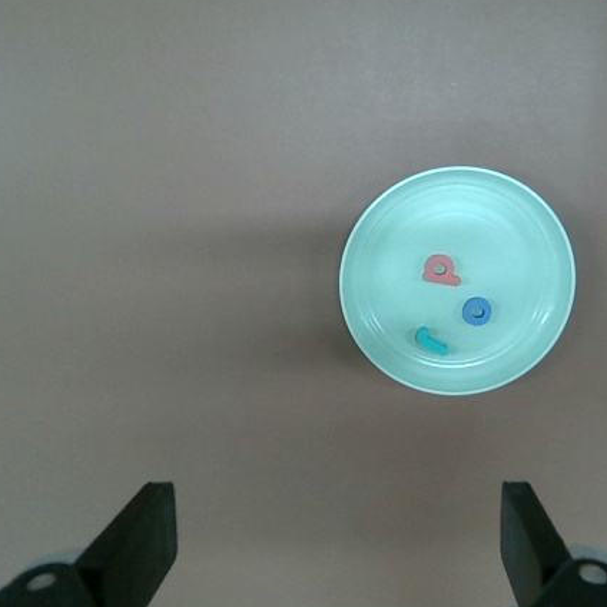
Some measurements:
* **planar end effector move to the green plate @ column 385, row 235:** right: 0.02 m and up: 0.08 m
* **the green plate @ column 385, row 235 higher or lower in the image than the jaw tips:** higher
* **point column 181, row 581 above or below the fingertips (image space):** below
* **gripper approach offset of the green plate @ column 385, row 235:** 0.32 m
